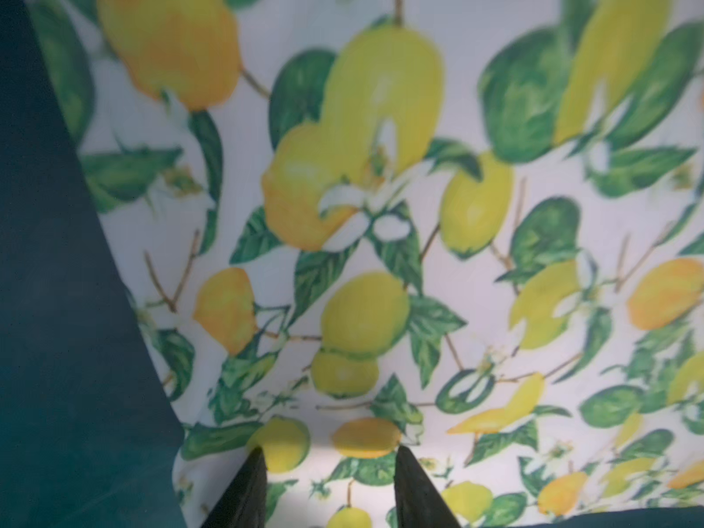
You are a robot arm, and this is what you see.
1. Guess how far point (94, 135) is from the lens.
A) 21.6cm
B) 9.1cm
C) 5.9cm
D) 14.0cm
C) 5.9cm
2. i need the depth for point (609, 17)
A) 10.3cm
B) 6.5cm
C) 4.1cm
B) 6.5cm
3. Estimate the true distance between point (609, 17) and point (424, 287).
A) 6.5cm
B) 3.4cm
A) 6.5cm
